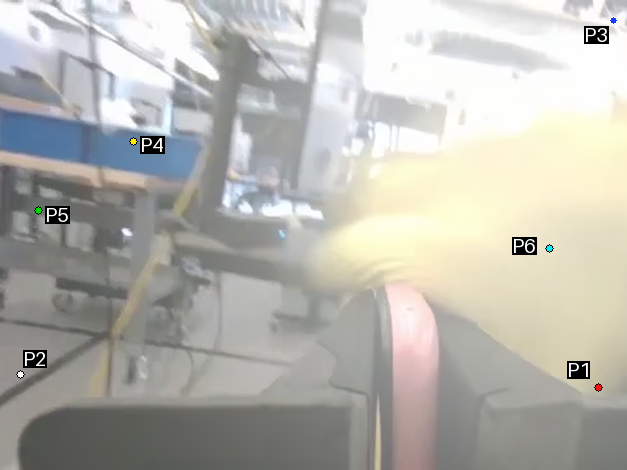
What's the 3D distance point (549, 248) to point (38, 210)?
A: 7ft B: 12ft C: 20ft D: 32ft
B
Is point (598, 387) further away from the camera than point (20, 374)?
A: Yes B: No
B
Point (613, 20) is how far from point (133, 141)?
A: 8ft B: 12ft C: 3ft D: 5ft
B
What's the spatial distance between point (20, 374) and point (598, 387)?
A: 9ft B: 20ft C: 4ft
A
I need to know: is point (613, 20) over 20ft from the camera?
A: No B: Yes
A
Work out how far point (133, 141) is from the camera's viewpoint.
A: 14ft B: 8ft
B
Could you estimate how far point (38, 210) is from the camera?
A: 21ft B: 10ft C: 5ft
B
